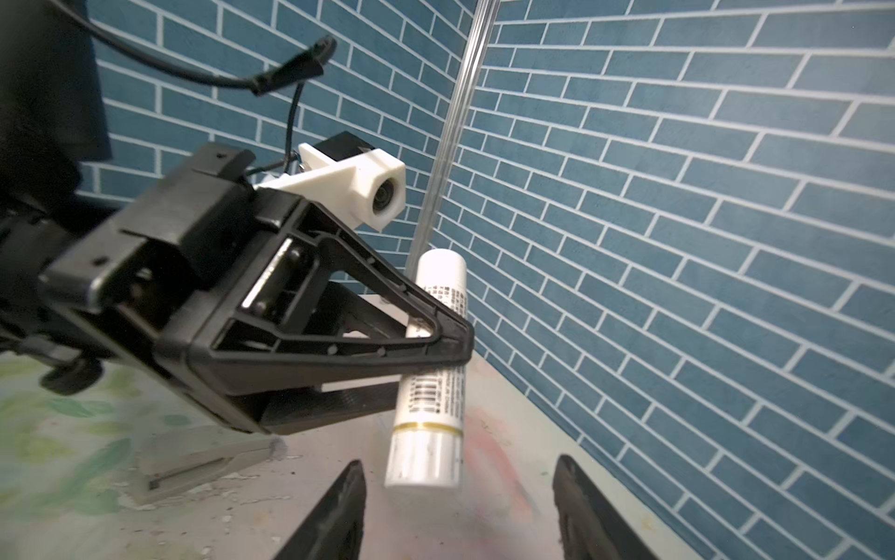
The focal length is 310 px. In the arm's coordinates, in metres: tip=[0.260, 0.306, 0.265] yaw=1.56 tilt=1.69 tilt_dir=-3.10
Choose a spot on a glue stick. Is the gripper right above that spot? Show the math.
Glue stick: pixel (431, 402)
Where the gripper would land: (449, 479)
Error right in the picture ≈ -0.010 m
Error up in the picture ≈ 0.015 m
Picture right, in the arm's axes = (cos(yaw), sin(yaw)) = (cos(1.56), sin(1.56)) = (0.011, 1.000)
Picture up, in the arm's axes = (-sin(yaw), cos(yaw)) = (-1.000, 0.011)
Move = error right * picture right + error up * picture up = -0.010 * (0.011, 1.000) + 0.015 * (-1.000, 0.011) = (-0.015, -0.010) m
Goal = tip + move = (0.260, 0.306) + (-0.015, -0.010) = (0.245, 0.296) m
Distance to move = sqrt((-0.015)^2 + (-0.010)^2) = 0.018 m
Lined up (within 0.02 m)? 0.018 < 0.02, so yes
